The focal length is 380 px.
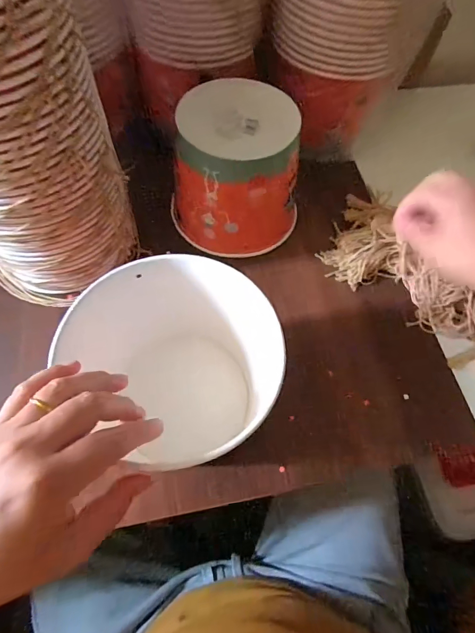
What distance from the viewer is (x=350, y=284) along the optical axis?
1.512 feet

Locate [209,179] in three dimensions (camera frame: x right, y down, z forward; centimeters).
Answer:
(-2.9, -14.1, 39.2)

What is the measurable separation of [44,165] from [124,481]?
24.3 centimetres

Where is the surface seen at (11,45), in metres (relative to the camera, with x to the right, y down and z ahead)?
(-0.134, -0.161, 0.225)

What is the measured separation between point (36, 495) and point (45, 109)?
0.25m

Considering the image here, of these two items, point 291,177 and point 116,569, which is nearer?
point 291,177

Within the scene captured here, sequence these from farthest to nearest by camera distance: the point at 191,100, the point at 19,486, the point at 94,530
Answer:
1. the point at 191,100
2. the point at 94,530
3. the point at 19,486

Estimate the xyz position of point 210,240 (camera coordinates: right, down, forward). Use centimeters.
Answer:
(-3.3, -9.1, 45.4)

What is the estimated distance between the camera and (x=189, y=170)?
0.41 metres

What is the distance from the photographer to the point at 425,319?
43.4cm

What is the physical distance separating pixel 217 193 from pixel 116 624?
51.4 centimetres

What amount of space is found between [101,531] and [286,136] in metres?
0.38

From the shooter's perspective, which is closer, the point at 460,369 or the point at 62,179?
the point at 62,179

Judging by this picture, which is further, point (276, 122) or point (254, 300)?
point (276, 122)

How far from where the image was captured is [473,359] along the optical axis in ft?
1.39

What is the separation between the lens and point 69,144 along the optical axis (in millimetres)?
299

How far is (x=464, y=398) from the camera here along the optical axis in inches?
16.07

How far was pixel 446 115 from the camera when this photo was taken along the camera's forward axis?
0.66 metres

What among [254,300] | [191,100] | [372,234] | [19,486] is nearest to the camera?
[19,486]

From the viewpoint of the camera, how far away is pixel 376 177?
71.5cm

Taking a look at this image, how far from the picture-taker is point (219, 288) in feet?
1.03

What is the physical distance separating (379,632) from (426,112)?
76.3cm

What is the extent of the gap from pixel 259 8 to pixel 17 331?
0.43 meters
